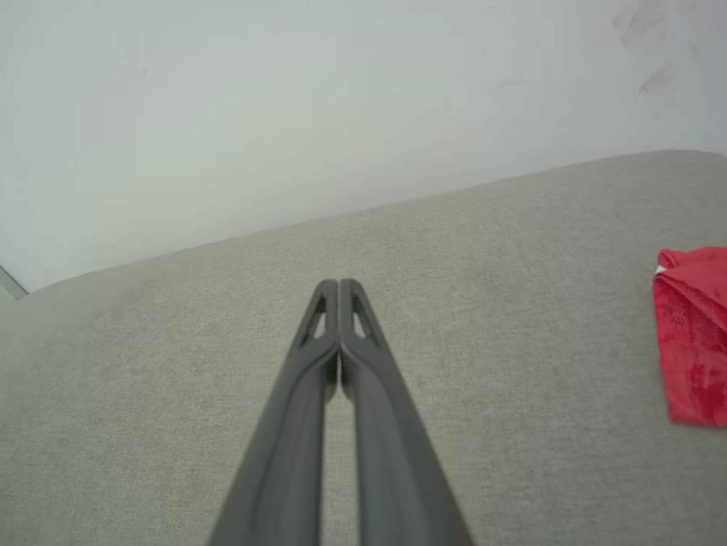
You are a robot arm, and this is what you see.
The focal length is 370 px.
Of pixel (402, 92) and pixel (75, 412), the one farther from the camera is pixel (402, 92).
Along the camera's viewing axis, pixel (107, 91) is 59cm out.
Pixel (209, 156) sits 65cm from the camera.
Measured from the camera, the farther of pixel (387, 190) and pixel (557, 448) is pixel (387, 190).
Pixel (261, 151) appears at a camera distance of 64cm.
